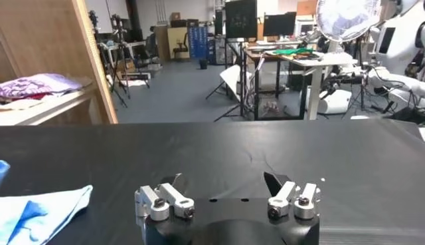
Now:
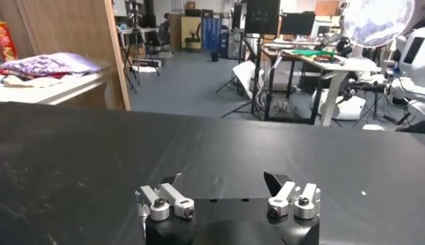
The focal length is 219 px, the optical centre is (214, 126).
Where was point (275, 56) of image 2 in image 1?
[258, 58]
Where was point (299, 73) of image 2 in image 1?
[286, 72]
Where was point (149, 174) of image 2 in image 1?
[118, 181]
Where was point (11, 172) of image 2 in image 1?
out of view
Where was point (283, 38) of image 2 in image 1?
[267, 40]
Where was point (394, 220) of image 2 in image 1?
[346, 202]
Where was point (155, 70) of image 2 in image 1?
[145, 82]
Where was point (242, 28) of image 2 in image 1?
[224, 34]
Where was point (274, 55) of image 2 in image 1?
[257, 57]
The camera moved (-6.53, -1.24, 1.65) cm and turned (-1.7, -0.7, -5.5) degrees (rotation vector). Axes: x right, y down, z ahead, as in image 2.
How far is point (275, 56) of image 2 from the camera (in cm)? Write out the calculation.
Same point in image 1: (258, 58)
Lens distortion: small
Without the rotation = (258, 58) rotated by (1.7, 0.7, 5.5) degrees = (268, 55)
Disparity in x = 268 − 275 = -7 px, too small to triangulate
Depth ≈ 200.6 cm
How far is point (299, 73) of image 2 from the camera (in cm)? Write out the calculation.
Same point in image 1: (286, 72)
Lens distortion: small
Without the rotation = (286, 72) rotated by (1.7, 0.7, 5.5) degrees = (295, 72)
Disparity in x = 295 − 299 = -4 px, too small to triangulate
Depth ≈ 375.9 cm
